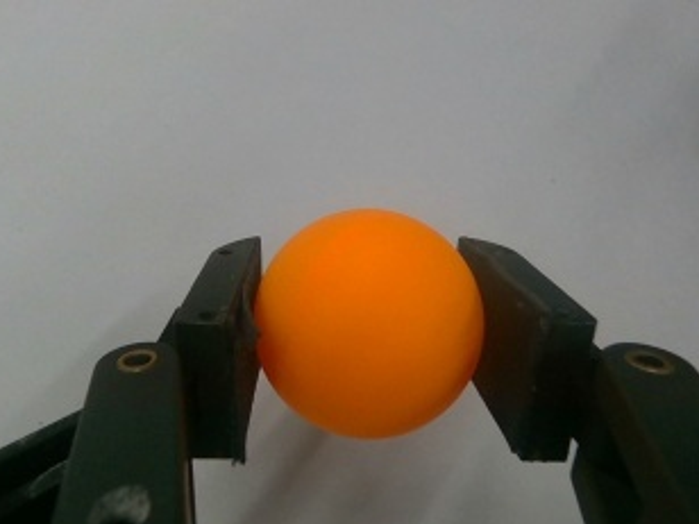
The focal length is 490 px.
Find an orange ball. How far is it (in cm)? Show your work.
Position in the image: (366, 300)
Edges: (257, 323), (482, 323)
Apparent span = 482 - 257 = 225 px
True span ≈ 4.0 cm
Distance from the camera = focal length × true span / apparent span = 490 × 4.0 / 225 = 8.7 cm
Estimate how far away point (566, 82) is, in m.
0.198
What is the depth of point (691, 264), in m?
0.156
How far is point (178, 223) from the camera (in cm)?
15.7
